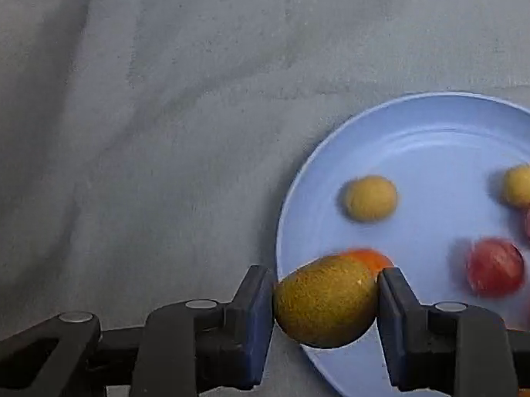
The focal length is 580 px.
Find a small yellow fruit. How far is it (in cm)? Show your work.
Position in the image: (368, 199)
Edge pixels: (344, 206), (397, 191)
Size in the image = sqrt((397 - 344)^2 + (206 - 191)^2) = 55 px
Real size ≈ 2.9 cm
Distance = focal length * real size / size in the image = 580 * 2.9 / 55 = 30.6 cm
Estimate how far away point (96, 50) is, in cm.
38.1
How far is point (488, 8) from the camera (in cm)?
40.6
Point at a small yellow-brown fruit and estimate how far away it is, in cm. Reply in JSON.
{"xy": [522, 181], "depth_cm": 30.6}
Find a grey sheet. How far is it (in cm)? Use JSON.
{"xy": [94, 112], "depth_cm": 35.4}
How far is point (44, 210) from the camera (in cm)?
28.2
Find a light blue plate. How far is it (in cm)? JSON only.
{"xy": [445, 150], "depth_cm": 33.4}
